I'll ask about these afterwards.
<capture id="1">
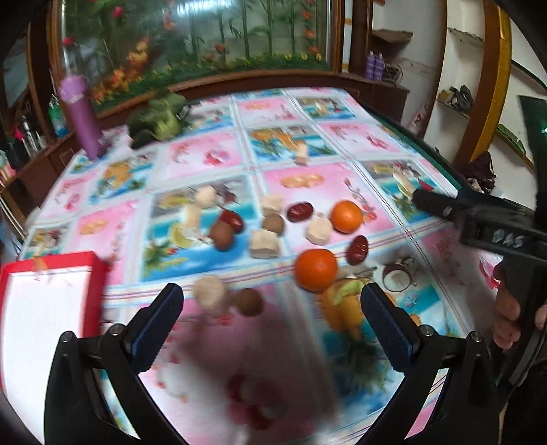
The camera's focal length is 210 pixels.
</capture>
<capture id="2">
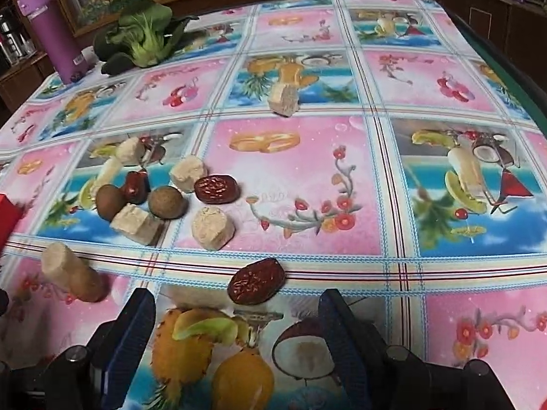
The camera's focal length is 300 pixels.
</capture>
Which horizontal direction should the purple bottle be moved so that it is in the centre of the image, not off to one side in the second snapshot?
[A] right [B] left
[A]
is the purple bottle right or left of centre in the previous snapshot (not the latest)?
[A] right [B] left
[A]
